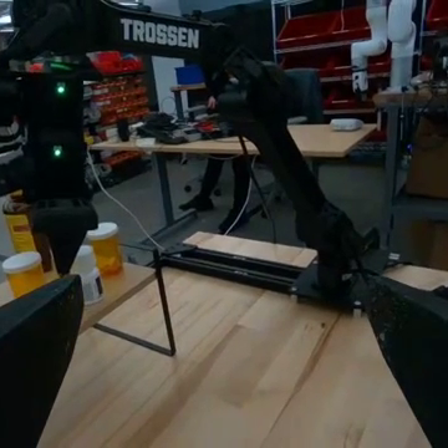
Question: sideways move needed to align with the white cap at [25, 260]?
Answer: It's 22 centimetres left.

Question: How far is it, along the gripper's heading, from the fingertips to the white cap at [25, 260]?
Answer: Looks like 34 centimetres.

